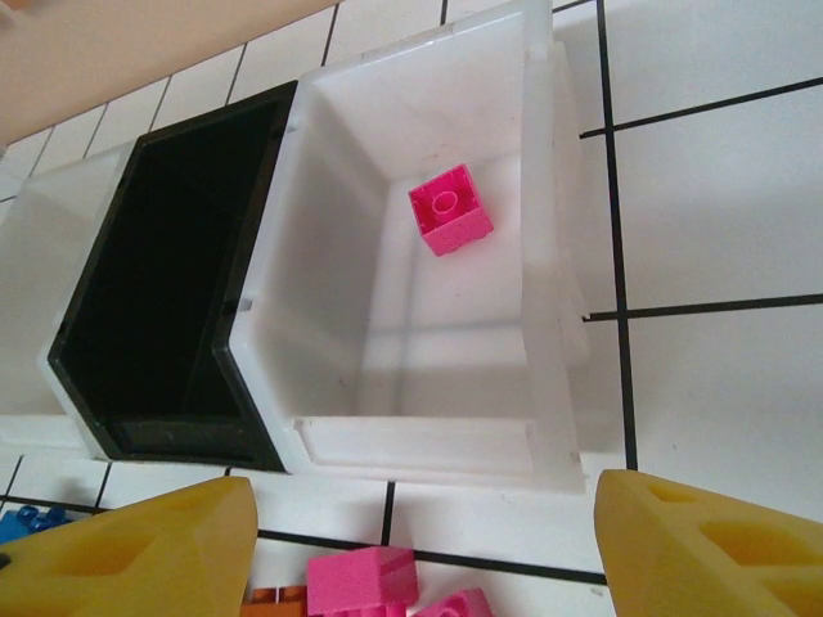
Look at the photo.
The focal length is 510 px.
**If the black container located at <142, 360> were knocked straight sideways toward the farther of the photo's left and right edges, which edge would it head for, left or right?
A. right
B. left**
A.

**To slide the black container located at <142, 360> away from the centre of the photo, which side of it should I push, left or right?
A. right
B. left**
A.

